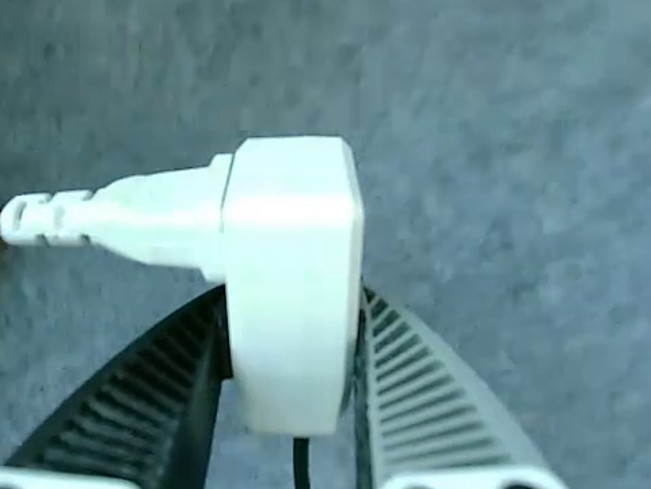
Need depth of point x=61, y=83 from the camera.
~224 mm.
Work out how far point x=346, y=110 is from the camera's viewpoint.
~197 mm.
So how far away from us is point x=528, y=270 in this picture?
~192 mm.
